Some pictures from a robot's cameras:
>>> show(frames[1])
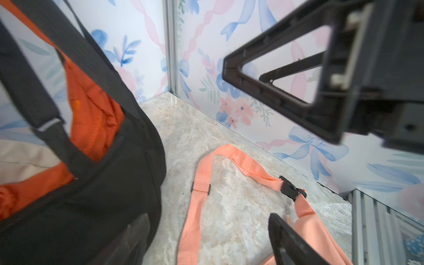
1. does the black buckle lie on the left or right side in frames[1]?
Right
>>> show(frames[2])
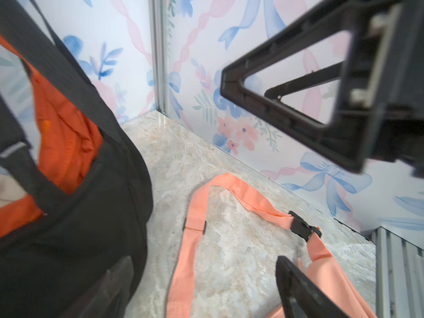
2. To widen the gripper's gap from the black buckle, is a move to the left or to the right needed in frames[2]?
Left
